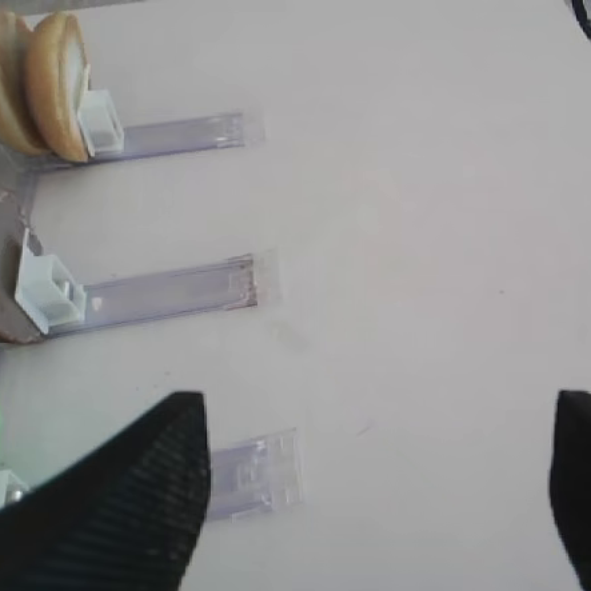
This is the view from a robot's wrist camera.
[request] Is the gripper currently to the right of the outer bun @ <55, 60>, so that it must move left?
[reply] Yes
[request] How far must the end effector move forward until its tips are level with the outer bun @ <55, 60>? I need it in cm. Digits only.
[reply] 32.9
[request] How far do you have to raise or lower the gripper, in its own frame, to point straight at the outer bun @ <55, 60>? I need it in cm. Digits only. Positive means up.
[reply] 5.6
